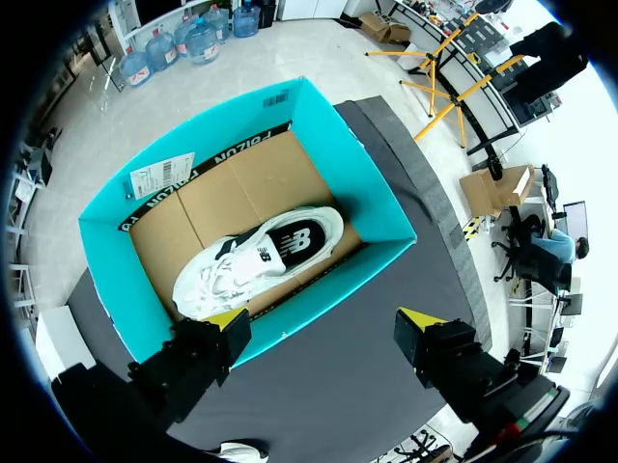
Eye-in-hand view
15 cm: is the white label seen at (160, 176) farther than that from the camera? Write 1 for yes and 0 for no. 1
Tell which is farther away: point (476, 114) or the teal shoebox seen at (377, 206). Point (476, 114)
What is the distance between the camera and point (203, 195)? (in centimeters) 31.5 cm
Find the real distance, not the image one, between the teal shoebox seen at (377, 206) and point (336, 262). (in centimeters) 13.4 cm
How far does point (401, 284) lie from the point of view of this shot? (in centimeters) 40.8 cm
